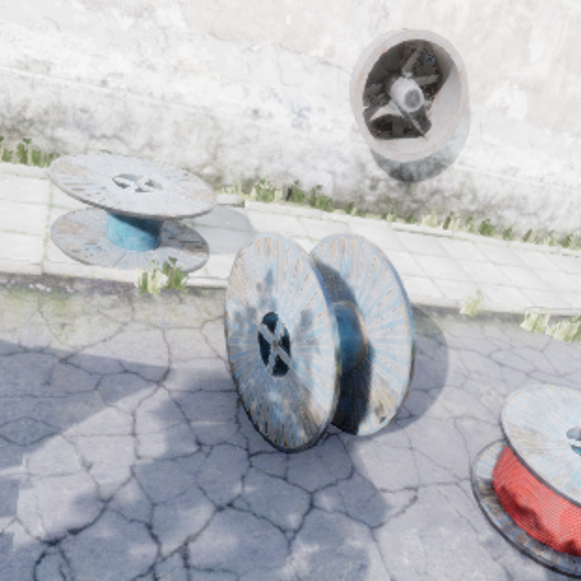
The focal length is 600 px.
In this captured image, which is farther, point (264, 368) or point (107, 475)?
point (264, 368)

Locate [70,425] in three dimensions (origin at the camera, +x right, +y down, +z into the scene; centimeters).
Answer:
(-199, 129, 589)

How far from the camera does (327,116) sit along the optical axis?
38.9ft

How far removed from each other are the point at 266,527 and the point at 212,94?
8.20 metres

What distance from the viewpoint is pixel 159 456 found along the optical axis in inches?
224

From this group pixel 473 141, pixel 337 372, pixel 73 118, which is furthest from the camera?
pixel 473 141

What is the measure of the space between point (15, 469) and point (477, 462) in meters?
4.48

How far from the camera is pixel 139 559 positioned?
4673mm

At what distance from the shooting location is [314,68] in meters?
11.4

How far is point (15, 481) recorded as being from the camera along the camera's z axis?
17.1 ft

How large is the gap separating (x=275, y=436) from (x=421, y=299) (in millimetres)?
4588

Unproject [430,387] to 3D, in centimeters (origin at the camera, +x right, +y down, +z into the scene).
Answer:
(186, 128, 760)

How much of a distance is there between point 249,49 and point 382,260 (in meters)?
6.70

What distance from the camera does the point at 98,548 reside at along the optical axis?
4720 millimetres

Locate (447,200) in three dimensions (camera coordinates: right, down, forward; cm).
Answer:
(352, -193, 1325)

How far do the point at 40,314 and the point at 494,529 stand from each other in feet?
18.1

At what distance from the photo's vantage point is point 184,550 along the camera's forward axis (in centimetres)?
481

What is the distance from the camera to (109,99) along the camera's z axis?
11043mm

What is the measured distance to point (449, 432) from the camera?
268 inches

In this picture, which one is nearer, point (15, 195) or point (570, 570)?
point (570, 570)

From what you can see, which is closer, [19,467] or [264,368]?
[19,467]

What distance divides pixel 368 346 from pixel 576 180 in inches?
407

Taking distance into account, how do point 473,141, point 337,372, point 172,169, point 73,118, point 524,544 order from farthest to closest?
point 473,141 > point 73,118 > point 172,169 > point 524,544 > point 337,372
